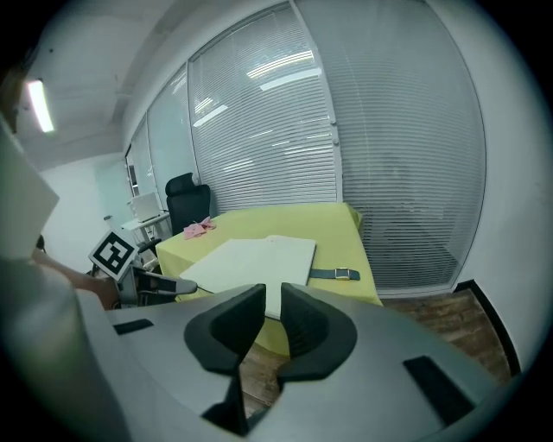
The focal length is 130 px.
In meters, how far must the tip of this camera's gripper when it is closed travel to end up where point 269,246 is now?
0.219

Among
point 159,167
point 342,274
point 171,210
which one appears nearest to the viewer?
point 342,274

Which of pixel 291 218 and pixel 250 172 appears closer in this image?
pixel 291 218

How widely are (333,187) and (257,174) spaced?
1.528ft

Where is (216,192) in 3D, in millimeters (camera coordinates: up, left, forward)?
(207, 488, 980)

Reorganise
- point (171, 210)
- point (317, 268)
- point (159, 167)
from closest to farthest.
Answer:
1. point (317, 268)
2. point (171, 210)
3. point (159, 167)

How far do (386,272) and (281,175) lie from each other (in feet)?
3.122

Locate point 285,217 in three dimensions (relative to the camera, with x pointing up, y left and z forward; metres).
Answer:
(0.007, -0.036, 0.570)

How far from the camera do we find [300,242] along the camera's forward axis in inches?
12.52

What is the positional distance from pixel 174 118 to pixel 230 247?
1516 millimetres

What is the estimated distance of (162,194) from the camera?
1.354 m

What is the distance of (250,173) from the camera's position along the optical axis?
815mm

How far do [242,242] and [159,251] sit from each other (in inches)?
16.76

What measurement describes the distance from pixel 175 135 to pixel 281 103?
1.092 m

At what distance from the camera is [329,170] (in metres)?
0.642

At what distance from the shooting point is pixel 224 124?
2.489ft

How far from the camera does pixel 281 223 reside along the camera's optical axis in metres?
0.505

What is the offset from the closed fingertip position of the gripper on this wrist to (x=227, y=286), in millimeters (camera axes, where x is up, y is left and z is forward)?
(-67, 81, 103)

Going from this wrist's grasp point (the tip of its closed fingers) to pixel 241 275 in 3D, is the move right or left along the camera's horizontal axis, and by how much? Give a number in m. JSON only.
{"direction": "left", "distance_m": 0.061}

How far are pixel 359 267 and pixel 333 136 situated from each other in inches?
25.06

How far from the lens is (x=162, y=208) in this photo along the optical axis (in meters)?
1.452

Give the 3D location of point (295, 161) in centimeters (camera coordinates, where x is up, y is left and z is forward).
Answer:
(32.3, -10.4, 68.8)

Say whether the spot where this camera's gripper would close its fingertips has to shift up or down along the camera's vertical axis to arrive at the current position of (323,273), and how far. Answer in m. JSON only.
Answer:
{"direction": "down", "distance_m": 0.046}

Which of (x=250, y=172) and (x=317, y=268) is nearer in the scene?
(x=317, y=268)

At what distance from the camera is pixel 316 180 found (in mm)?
685

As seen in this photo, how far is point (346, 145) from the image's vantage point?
576 mm

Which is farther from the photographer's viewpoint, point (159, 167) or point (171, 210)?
point (159, 167)
